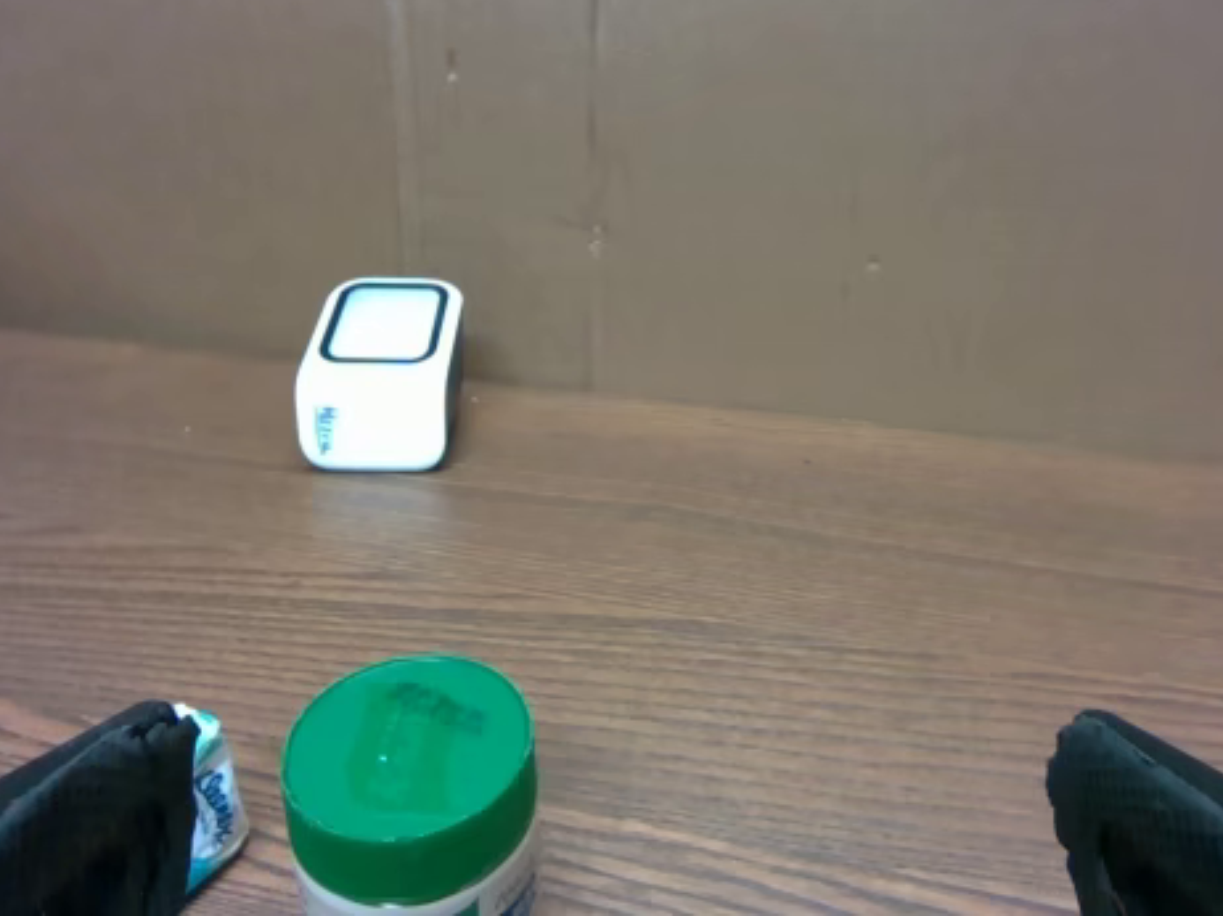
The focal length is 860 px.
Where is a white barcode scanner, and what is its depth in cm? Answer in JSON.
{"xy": [377, 385], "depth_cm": 50.8}
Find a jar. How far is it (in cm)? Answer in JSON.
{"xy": [406, 769], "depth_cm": 21.3}
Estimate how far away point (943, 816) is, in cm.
31.2
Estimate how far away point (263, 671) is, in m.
0.369
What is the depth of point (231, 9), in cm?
59.4
